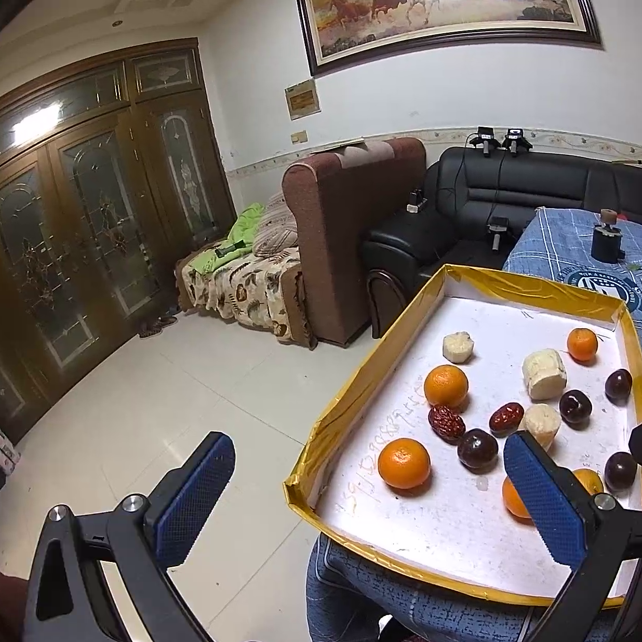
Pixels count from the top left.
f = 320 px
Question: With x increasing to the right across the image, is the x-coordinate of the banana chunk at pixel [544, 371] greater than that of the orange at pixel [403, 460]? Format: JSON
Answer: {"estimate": "yes"}

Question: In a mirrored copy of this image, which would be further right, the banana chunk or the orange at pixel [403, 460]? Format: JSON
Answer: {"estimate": "the orange"}

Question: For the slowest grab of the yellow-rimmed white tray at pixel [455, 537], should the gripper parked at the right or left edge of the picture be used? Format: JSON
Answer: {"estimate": "left"}

